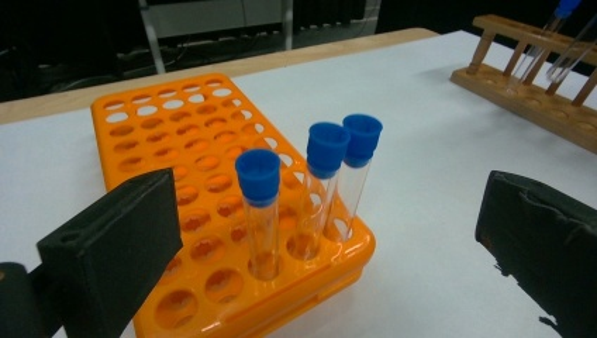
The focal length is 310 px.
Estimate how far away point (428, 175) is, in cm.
28.4
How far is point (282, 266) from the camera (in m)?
0.155
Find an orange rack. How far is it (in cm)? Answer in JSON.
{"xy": [183, 124], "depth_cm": 24.4}
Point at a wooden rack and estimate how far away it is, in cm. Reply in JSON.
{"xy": [562, 116], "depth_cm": 34.7}
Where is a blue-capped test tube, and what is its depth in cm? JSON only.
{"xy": [258, 162], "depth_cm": 11.1}
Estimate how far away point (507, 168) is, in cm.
29.6
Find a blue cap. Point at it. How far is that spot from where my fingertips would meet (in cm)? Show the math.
Where the fingertips would meet: pixel (326, 187), depth ≈ 11.2 cm
Blue cap: pixel (328, 135), depth ≈ 12.0 cm
Ahead = object depth - fingertip depth = 12.0 - 11.2 = 0.8 cm
Right of the fingertips ≈ 0.2 cm
Down from the fingertips ≈ -2.0 cm
Straight-line distance = √(ahead² + right² + down²) = √(0.8² + 0.2² + (-2.0)²) = 2.2 cm
